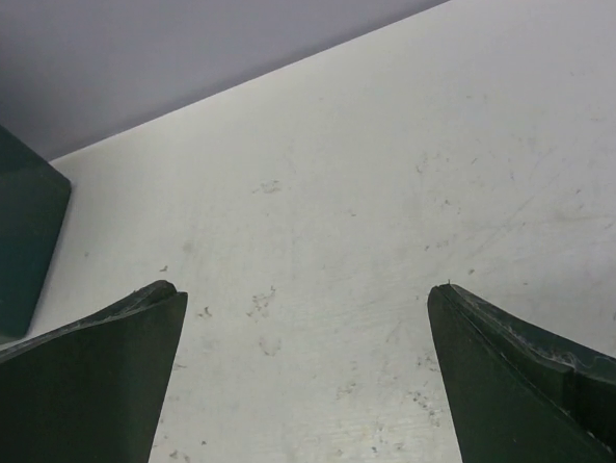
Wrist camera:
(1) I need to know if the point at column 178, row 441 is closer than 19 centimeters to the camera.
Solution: Nope
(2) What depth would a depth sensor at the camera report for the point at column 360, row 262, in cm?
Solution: Around 42.5 centimeters.
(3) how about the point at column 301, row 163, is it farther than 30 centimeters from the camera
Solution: Yep
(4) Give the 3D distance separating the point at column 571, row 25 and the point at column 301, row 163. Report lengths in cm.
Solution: Looks like 31.5 centimeters.
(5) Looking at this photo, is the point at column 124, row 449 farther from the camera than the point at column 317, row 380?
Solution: Nope
